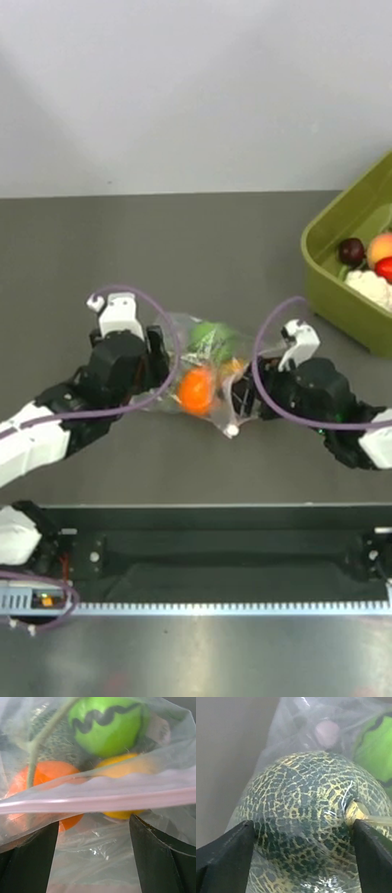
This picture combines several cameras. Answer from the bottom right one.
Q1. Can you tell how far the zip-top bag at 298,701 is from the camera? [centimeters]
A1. roughly 27.6 cm

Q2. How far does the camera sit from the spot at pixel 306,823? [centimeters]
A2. roughly 13.5 cm

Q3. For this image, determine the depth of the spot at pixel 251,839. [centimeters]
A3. roughly 14.2 cm

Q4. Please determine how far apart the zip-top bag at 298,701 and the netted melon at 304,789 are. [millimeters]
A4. roughly 166 mm

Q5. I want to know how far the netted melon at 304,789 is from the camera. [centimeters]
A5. roughly 14.3 cm

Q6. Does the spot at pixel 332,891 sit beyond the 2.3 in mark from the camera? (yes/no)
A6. yes

